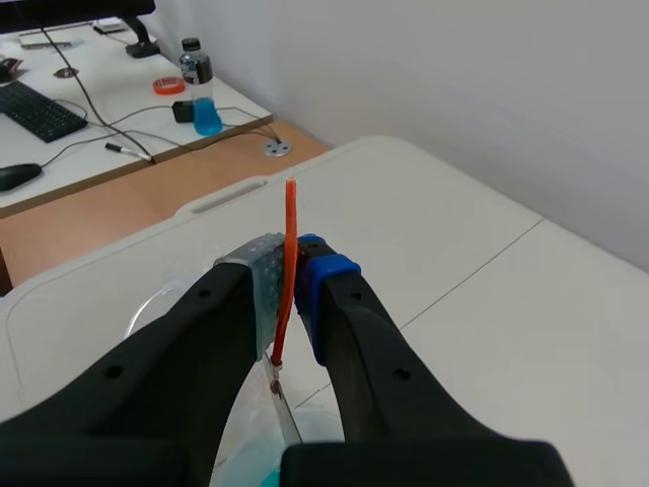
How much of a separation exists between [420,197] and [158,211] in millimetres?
554

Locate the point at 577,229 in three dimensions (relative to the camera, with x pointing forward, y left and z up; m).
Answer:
(0.594, -0.373, 0.017)

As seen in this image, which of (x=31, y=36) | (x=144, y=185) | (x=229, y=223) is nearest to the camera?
(x=229, y=223)

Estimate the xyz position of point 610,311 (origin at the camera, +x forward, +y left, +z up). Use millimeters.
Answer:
(378, -271, -69)

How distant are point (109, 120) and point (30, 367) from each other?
2.959ft

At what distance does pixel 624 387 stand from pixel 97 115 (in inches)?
48.47

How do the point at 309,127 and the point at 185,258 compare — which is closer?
the point at 185,258

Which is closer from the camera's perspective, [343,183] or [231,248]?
[231,248]

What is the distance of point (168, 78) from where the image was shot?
1222 mm

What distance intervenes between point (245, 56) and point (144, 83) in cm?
36.5

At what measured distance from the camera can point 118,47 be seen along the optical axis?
1.437 m

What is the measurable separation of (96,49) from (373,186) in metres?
1.429

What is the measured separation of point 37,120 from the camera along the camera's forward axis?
1.017m

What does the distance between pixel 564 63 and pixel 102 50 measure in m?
1.520

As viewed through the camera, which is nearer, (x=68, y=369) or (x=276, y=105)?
(x=68, y=369)

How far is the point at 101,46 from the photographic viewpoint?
1443mm

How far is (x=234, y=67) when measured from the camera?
1162 mm

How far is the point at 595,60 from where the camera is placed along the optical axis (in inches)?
18.87

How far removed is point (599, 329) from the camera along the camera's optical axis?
14.38 inches

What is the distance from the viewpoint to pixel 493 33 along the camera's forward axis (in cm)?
55.9

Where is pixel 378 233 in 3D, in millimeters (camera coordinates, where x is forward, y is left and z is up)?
(452, -55, 8)

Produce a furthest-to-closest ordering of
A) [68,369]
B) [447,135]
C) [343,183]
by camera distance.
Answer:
[447,135]
[343,183]
[68,369]

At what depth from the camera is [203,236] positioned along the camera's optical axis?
441mm
